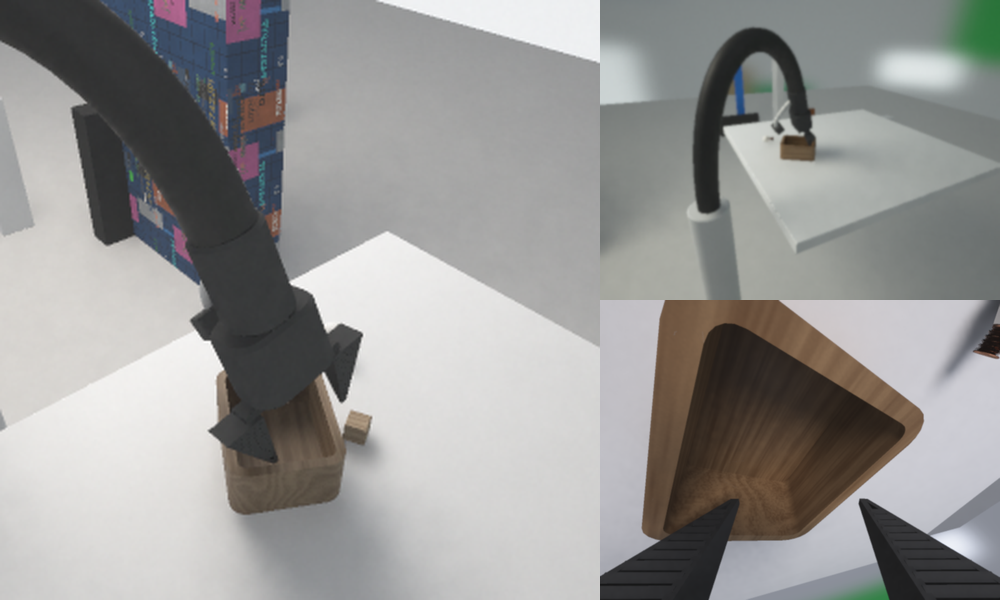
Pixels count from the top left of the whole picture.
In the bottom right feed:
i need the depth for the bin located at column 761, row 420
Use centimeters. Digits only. 10.9
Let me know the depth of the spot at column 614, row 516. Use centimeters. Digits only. 14.2
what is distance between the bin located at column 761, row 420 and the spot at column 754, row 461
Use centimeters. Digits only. 3.7
